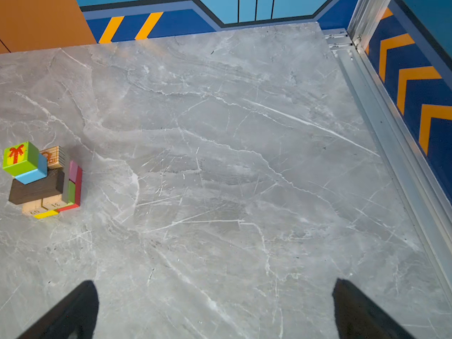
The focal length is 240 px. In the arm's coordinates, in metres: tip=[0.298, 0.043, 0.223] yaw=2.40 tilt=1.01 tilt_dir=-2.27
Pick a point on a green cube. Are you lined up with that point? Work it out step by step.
Green cube: pixel (20, 161)
Spot straight below the gripper: (226, 304)
Gap right in the image ≈ -0.233 m
Gap up in the image ≈ 0.135 m
Image right, in the arm's axes = (cos(yaw), sin(yaw)) = (cos(2.40), sin(2.40)) = (-0.737, 0.675)
Image up, in the arm's axes = (-sin(yaw), cos(yaw)) = (-0.675, -0.737)
Move = gap right · image right + gap up · image up = -0.233 · (-0.737, 0.675) + 0.135 · (-0.675, -0.737) = (0.081, -0.257) m
New position = tip + move = (0.298, 0.043) + (0.081, -0.257) = (0.379, -0.214) m
Length of the move = √(0.081² + (-0.257)²) = 0.269 m
Lined up (within 0.02 m)? 0.269 ≥ 0.02, so no
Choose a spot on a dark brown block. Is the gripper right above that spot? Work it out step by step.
Dark brown block: pixel (48, 186)
Spot straight below the gripper: (226, 304)
Gap right in the image ≈ -0.220 m
Gap up in the image ≈ 0.123 m
Image right, in the arm's axes = (cos(yaw), sin(yaw)) = (cos(2.40), sin(2.40)) = (-0.737, 0.675)
Image up, in the arm's axes = (-sin(yaw), cos(yaw)) = (-0.675, -0.737)
Move = gap right · image right + gap up · image up = -0.220 · (-0.737, 0.675) + 0.123 · (-0.675, -0.737) = (0.079, -0.239) m
New position = tip + move = (0.298, 0.043) + (0.079, -0.239) = (0.377, -0.196) m
Length of the move = √(0.079² + (-0.239)²) = 0.252 m
Lined up (within 0.02 m)? 0.252 ≥ 0.02, so no
